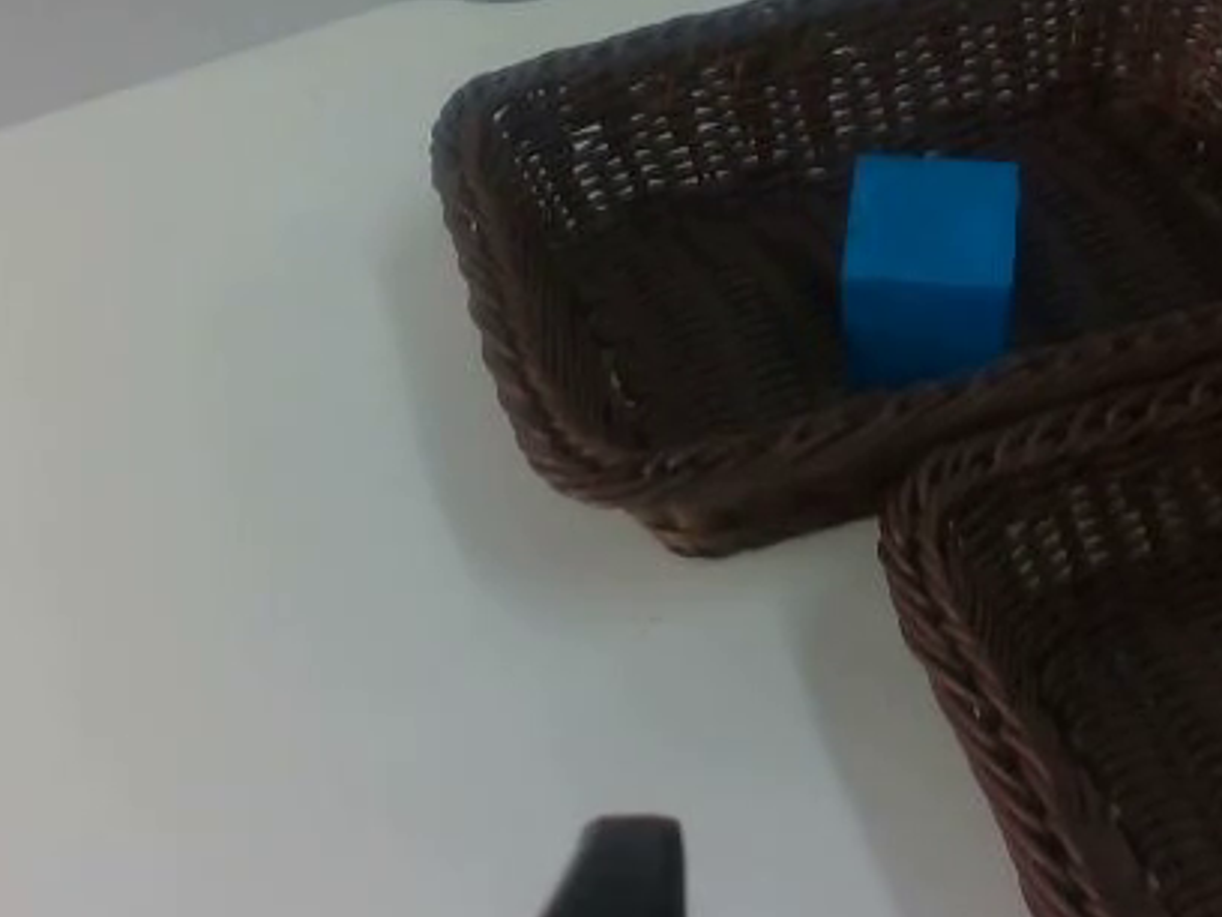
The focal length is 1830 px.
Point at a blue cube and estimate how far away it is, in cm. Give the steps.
Position in the image: (932, 220)
Opposite edges: (842, 269), (1012, 279)
Size in the image = sqrt((1012 - 842)^2 + (279 - 269)^2) = 170 px
Actual size: about 4.9 cm
Distance = focal length * actual size / size in the image = 1830 * 4.9 / 170 = 52.7 cm
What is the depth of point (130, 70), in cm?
71.9
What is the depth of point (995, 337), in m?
0.537
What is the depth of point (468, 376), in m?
0.606
